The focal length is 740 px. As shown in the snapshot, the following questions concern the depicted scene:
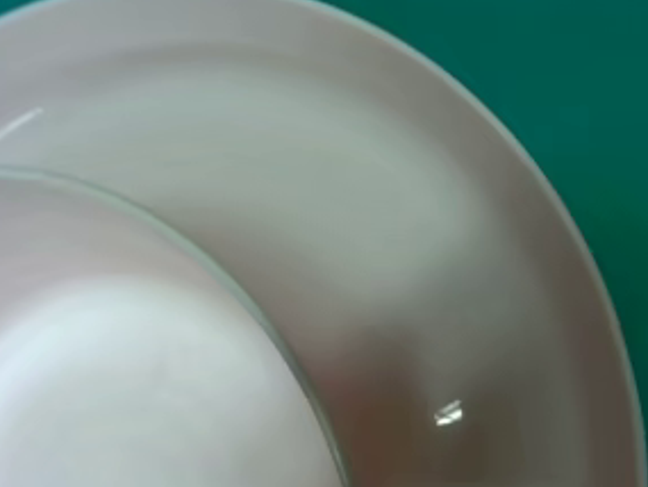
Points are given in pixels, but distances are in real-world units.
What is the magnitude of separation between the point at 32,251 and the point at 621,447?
114 mm

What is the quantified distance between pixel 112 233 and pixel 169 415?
3.7cm

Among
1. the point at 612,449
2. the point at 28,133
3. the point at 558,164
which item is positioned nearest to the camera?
the point at 612,449

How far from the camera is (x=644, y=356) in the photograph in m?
0.132

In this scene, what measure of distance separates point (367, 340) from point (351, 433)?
0.061 feet

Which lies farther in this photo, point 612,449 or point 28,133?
point 28,133

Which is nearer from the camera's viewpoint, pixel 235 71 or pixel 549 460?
pixel 549 460

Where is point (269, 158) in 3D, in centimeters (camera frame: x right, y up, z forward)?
(-1.1, 1.7, 15.2)

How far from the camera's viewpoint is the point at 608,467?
12.0 cm

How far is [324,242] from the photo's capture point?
14.8 cm

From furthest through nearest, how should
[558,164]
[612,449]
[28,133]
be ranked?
[28,133], [558,164], [612,449]

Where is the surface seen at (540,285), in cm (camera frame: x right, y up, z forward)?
(3.8, -0.7, 12.8)

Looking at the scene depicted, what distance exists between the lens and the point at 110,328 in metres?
0.150

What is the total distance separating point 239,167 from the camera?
15.4 cm

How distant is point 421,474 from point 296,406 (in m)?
0.027

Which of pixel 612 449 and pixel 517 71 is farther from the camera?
pixel 517 71

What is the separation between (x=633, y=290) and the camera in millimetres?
134

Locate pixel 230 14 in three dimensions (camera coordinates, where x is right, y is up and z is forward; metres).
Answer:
(-0.018, 0.045, 0.149)

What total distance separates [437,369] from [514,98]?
0.056 meters

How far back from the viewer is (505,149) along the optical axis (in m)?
0.128

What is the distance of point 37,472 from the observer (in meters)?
0.150

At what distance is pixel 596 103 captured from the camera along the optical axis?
0.468 feet

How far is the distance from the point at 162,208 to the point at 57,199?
24 mm
